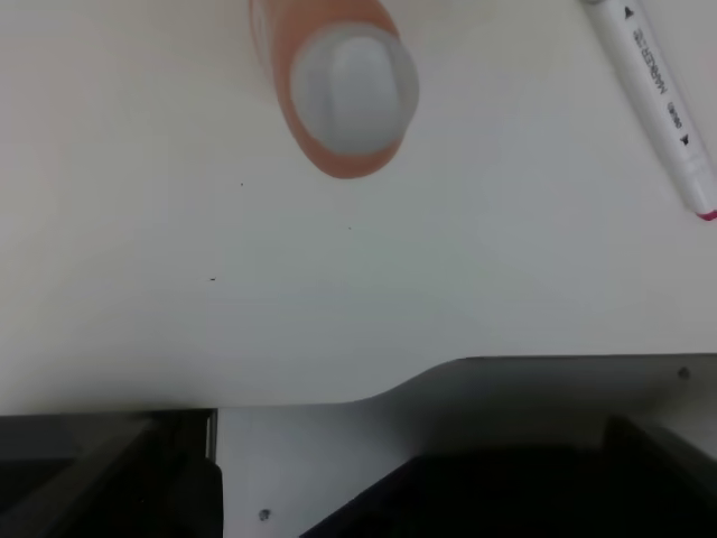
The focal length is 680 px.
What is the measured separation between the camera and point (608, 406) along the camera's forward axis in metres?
0.35

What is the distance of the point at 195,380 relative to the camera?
29.4 cm

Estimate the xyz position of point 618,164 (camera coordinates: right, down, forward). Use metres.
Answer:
(0.108, -0.046, 0.292)

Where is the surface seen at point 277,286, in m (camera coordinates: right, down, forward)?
(-0.037, 0.006, 0.284)

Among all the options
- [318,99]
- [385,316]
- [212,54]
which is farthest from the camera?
[385,316]

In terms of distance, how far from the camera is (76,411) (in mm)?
287

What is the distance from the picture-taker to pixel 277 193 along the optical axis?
26.7 cm

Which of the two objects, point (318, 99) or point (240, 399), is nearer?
point (318, 99)

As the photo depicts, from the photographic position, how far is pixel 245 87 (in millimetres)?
248

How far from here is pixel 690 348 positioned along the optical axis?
345mm

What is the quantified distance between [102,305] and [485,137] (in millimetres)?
167

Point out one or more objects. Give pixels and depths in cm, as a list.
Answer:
- cap [355,91]: 14.6 cm

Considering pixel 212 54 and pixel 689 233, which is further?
pixel 689 233

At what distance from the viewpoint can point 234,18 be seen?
237 millimetres

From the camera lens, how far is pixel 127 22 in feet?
0.76

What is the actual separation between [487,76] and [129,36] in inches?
5.18

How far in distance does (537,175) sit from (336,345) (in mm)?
113

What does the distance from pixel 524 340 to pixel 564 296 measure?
27mm
